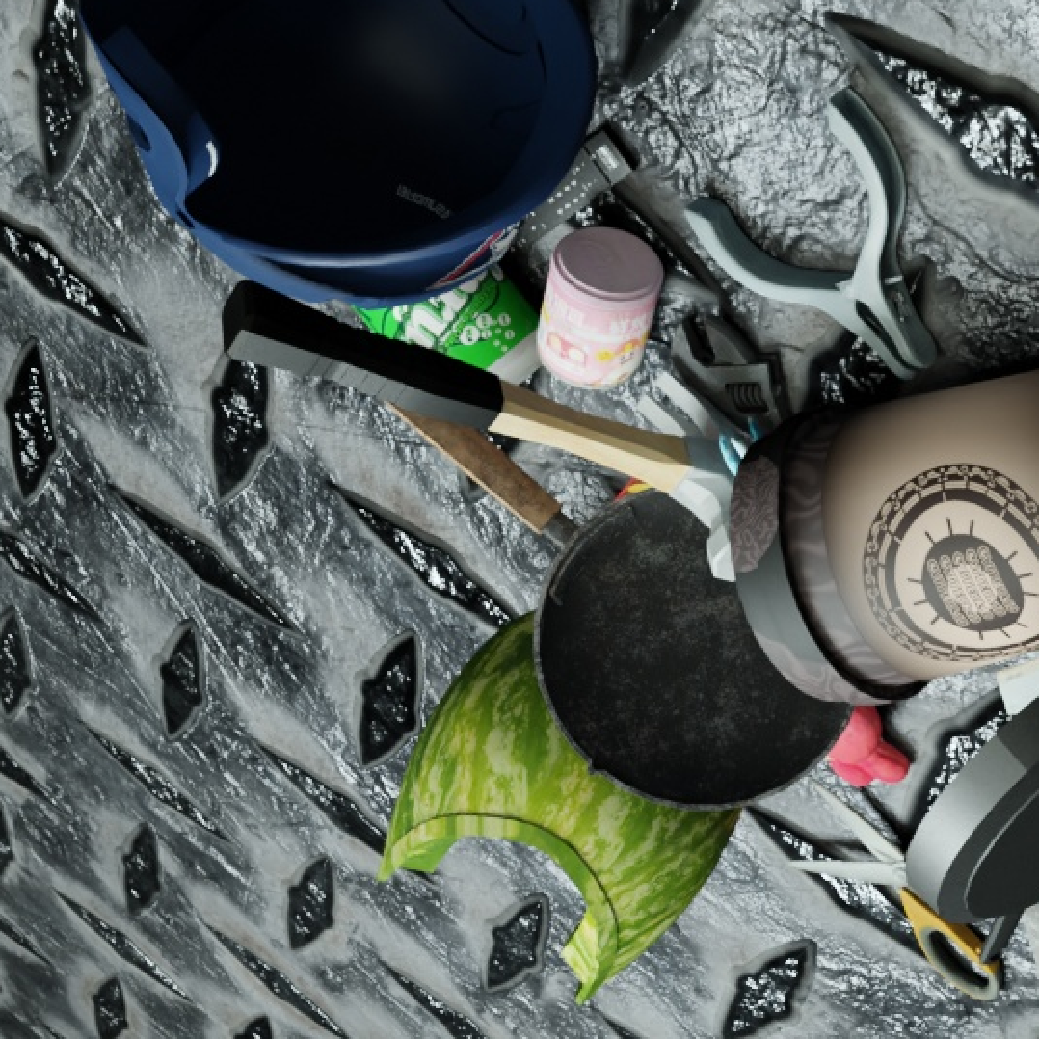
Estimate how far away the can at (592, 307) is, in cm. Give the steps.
Opposite edges: (601, 226), (601, 389)
True size ≈ 9.8 cm
Size in the image = 389 - 226 = 163 px
Focal length ≈ 1770 px
Distance = focal length * true size / size in the image = 1770 * 9.8 / 163 = 106.4 cm
